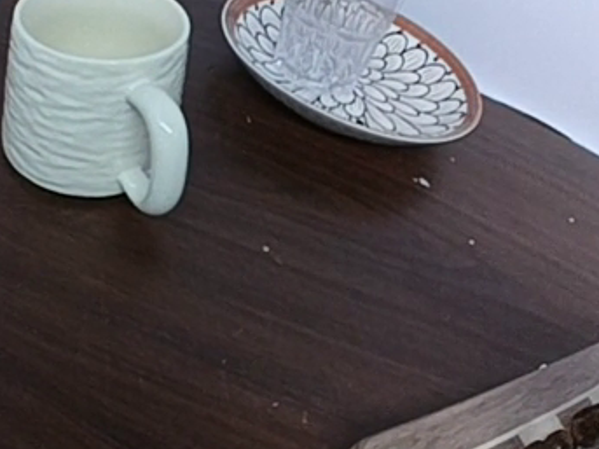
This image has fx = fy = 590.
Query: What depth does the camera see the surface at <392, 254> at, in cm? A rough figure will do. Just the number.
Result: 34
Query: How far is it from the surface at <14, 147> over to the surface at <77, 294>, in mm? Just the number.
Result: 90
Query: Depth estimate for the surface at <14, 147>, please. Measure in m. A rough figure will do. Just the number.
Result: 0.28
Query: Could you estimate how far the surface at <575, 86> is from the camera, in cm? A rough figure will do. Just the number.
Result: 53
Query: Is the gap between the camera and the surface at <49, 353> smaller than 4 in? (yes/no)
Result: no
